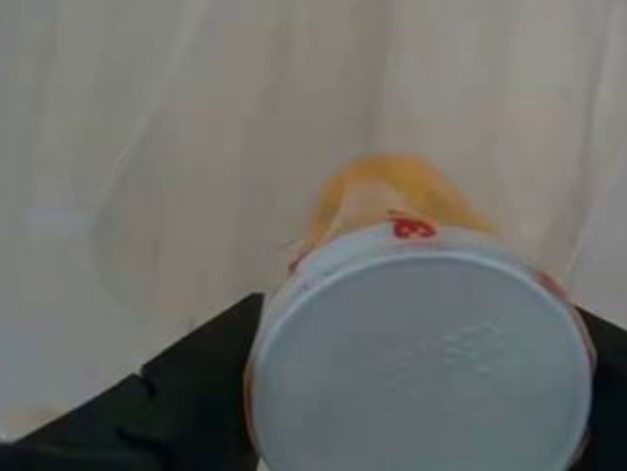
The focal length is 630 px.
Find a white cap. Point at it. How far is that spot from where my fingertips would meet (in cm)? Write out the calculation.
Where the fingertips would meet: at (412, 332), depth ≈ 11.0 cm
White cap: at (419, 382), depth ≈ 7.6 cm
Ahead = object depth - fingertip depth = 7.6 - 11.0 = -3.4 cm
Right of the fingertips ≈ -0.2 cm
Down from the fingertips ≈ 0.0 cm
Straight-line distance = √(ahead² + right² + down²) = √((-3.4)² + (-0.2)² + 0.0²) = 3.4 cm
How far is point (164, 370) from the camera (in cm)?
7.6
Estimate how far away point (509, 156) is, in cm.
14.3
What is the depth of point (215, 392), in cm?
7.3
